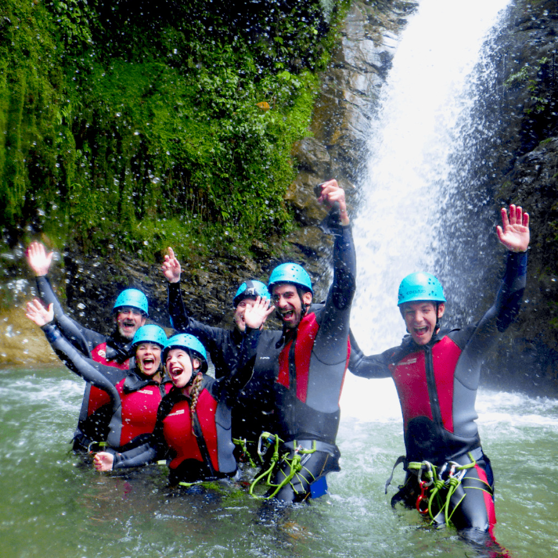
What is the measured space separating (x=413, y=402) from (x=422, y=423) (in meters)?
0.13

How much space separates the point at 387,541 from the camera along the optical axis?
2615 millimetres

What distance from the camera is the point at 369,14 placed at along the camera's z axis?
12.6 meters

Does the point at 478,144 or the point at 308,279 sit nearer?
the point at 308,279

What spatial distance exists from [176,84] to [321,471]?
963 centimetres

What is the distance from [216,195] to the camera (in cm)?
985

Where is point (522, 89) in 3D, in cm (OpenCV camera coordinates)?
(534, -416, 965)

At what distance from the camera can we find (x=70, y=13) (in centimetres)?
914

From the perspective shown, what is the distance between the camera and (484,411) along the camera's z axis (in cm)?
692

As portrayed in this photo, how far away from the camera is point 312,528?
104 inches

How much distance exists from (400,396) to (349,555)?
3.27 ft

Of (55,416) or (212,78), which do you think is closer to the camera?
(55,416)

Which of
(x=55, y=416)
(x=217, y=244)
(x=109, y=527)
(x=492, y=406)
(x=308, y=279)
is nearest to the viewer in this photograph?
(x=109, y=527)

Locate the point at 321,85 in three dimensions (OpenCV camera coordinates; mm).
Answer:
(1087, -4985, 11336)

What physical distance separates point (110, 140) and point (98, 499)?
26.2ft

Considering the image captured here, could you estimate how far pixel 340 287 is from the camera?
2.66 meters

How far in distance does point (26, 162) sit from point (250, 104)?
198 inches

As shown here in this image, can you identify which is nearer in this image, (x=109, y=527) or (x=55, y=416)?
(x=109, y=527)

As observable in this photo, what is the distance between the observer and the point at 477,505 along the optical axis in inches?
97.9

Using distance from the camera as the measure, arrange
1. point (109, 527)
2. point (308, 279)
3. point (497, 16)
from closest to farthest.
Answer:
point (109, 527)
point (308, 279)
point (497, 16)

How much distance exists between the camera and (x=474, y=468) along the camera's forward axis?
2590 millimetres

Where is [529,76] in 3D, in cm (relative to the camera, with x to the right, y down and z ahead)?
(544, -441, 958)

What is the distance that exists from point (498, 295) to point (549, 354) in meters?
6.75
